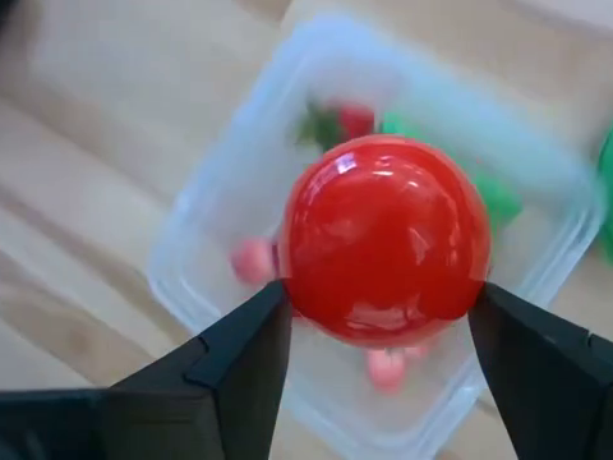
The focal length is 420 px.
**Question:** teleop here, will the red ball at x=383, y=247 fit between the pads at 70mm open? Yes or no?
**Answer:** yes

